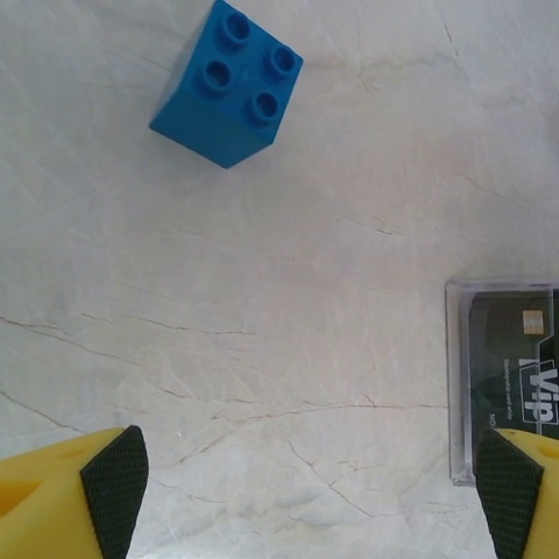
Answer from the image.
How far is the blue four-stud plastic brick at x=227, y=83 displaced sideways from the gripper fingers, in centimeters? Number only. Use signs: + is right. -2.3
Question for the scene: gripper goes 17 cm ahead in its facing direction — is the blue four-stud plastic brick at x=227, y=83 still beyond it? no
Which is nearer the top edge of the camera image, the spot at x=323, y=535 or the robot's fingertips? the robot's fingertips
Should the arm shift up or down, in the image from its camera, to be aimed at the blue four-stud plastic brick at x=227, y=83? up
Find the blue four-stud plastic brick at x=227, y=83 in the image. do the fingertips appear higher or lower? lower
